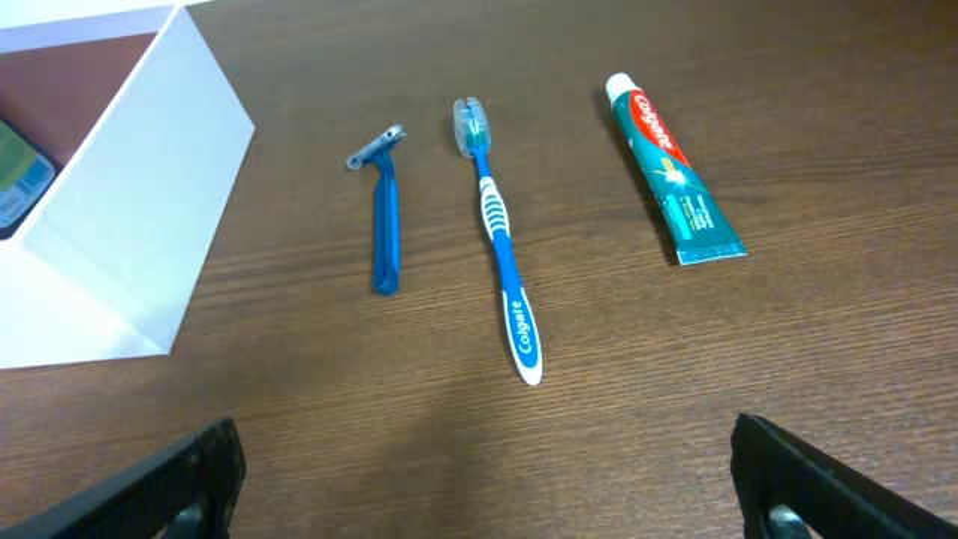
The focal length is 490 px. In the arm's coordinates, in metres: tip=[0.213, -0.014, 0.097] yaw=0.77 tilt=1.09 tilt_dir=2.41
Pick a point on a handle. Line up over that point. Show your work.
Handle: at (520, 321)
Spot straight below the gripper: below the image
Gap right in the image ≈ 0.009 m
Gap up in the image ≈ 0.091 m
Image right, in the arm's axes = (cos(yaw), sin(yaw)) = (cos(0.77), sin(0.77)) = (0.718, 0.696)
Image up, in the arm's axes = (-sin(yaw), cos(yaw)) = (-0.696, 0.718)
Move = gap right × image right + gap up × image up = 0.009 × (0.718, 0.696) + 0.091 × (-0.696, 0.718) = (-0.057, 0.072) m
New position = tip + move = (0.213, -0.014) + (-0.057, 0.072) = (0.156, 0.058) m
Length of the move = √((-0.057)² + 0.072²) = 0.092 m
Lined up already (within 0.02 m)? 0.092 ≥ 0.02, so no
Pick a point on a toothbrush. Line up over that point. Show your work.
Toothbrush: at (470, 122)
Spot straight below the gripper: below the image
Gap right in the image ≈ -0.015 m
Gap up in the image ≈ 0.227 m
Image right, in the arm's axes = (cos(yaw), sin(yaw)) = (cos(0.77), sin(0.77)) = (0.718, 0.696)
Image up, in the arm's axes = (-sin(yaw), cos(yaw)) = (-0.696, 0.718)
Move = gap right × image right + gap up × image up = -0.015 × (0.718, 0.696) + 0.227 × (-0.696, 0.718) = (-0.169, 0.153) m
New position = tip + move = (0.213, -0.014) + (-0.169, 0.153) = (0.044, 0.139) m
Length of the move = √((-0.169)² + 0.153²) = 0.228 m
Lined up already (within 0.02 m)? 0.228 ≥ 0.02, so no
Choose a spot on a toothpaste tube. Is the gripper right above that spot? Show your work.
Toothpaste tube: at (704, 234)
Spot straight below the gripper: below the image
Gap right in the image ≈ 0.103 m
Gap up in the image ≈ 0.132 m
Image right, in the arm's axes = (cos(yaw), sin(yaw)) = (cos(0.77), sin(0.77)) = (0.718, 0.696)
Image up, in the arm's axes = (-sin(yaw), cos(yaw)) = (-0.696, 0.718)
Move = gap right × image right + gap up × image up = 0.103 × (0.718, 0.696) + 0.132 × (-0.696, 0.718) = (-0.018, 0.166) m
New position = tip + move = (0.213, -0.014) + (-0.018, 0.166) = (0.195, 0.152) m
Length of the move = √((-0.018)² + 0.166²) = 0.167 m
Lined up (within 0.02 m)? 0.167 ≥ 0.02, so no
